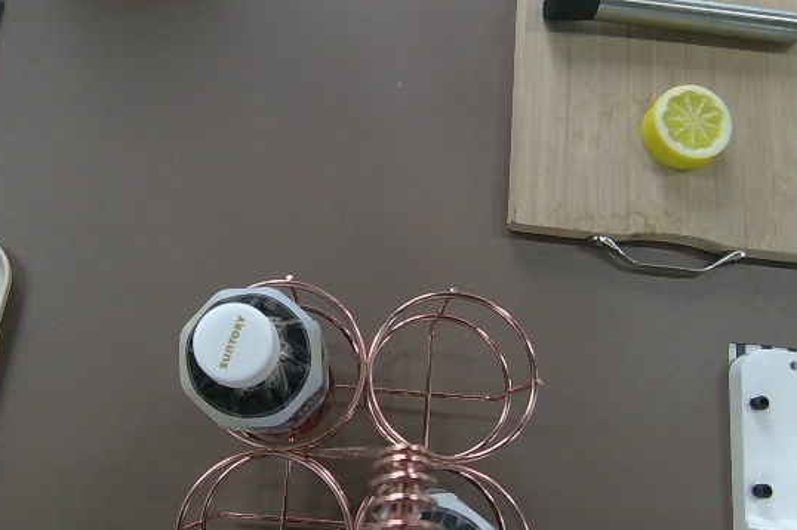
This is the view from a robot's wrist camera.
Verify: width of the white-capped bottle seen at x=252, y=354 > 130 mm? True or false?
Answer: false
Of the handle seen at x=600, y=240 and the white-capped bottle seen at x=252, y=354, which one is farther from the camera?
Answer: handle
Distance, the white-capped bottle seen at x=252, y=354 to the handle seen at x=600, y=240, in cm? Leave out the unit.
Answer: 31.7
